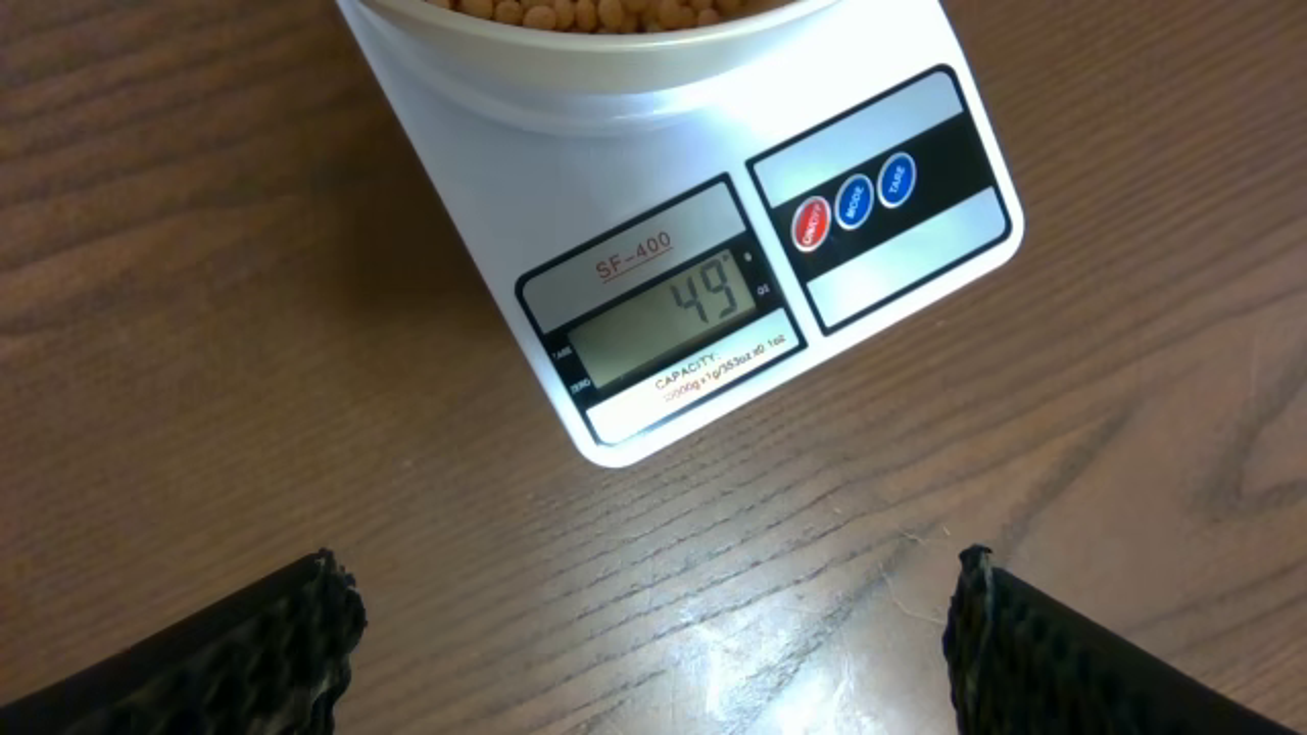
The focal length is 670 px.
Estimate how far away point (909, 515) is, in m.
0.217
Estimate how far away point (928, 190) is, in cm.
18.9
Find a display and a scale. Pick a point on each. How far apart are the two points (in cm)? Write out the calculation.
Display: at (701, 299), depth ≈ 18.9 cm
Scale: at (715, 223), depth ≈ 18.6 cm
Difference in the image plane ≈ 2.1 cm
Depth difference = 18.9 - 18.6 = 0.3 cm
Total distance = sqrt(difference in the image plane^2 + depth difference^2) = sqrt(2.1^2 + 0.3^2) = 2.1 cm
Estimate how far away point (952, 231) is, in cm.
19.1
